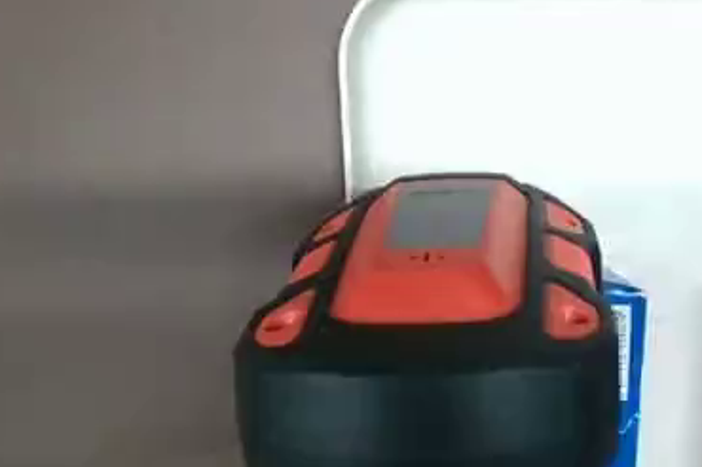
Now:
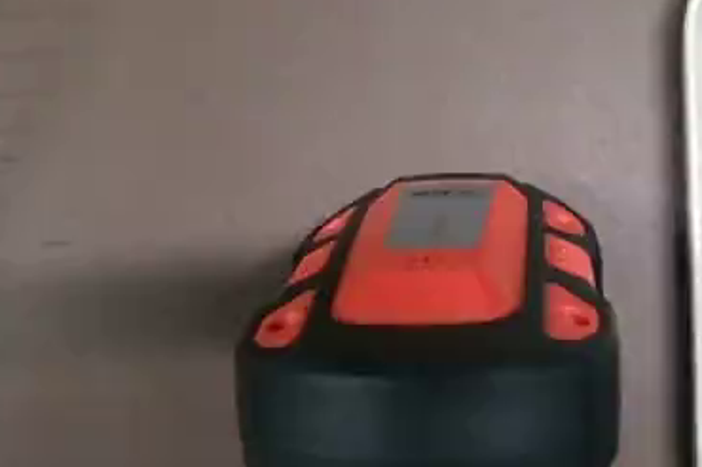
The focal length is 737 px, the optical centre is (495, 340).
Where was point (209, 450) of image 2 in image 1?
[4, 359]
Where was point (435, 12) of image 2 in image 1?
[160, 31]
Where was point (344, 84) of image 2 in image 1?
[92, 84]
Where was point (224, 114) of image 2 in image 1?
[1, 102]
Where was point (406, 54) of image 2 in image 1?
[139, 62]
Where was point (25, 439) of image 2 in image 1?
out of view
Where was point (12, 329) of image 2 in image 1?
out of view
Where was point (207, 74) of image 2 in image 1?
out of view
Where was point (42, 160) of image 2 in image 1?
out of view
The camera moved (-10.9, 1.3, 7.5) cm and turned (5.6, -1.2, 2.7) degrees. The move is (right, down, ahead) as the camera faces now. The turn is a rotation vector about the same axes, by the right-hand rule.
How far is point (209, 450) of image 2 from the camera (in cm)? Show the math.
In image 1: (4, 359)
Lens distortion: small
Corrected for the turn = (4, 359) rotated by (-5.6, 1.2, -2.7) degrees = (25, 453)
Disparity in x = 25 - 209 = -184 px
Pixels from centre = 25 - 495 = -470 px
Depth = (focal length × move right - pixels from centre × move ahead) / disparity = (737 × (-10.9) - (-470) × 7.5) / (-184) = (-8033.3 - (-3525)) / (-184) = -4508.3 / (-184) = 24.5 cm
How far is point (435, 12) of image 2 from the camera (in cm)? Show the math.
In image 1: (160, 31)
Lens distortion: small
Corrected for the turn = (160, 31) rotated by (-5.6, 1.2, -2.7) degrees = (177, 130)
Disparity in x = 177 - 435 = -258 px
Pixels from centre = 177 - 495 = -318 px
Depth = (focal length × move right - pixels from centre × move ahead) / disparity = (737 × (-10.9) - (-318) × 7.5) / (-258) = (-8033.3 - (-2385)) / (-258) = -5648.3 / (-258) = 21.9 cm
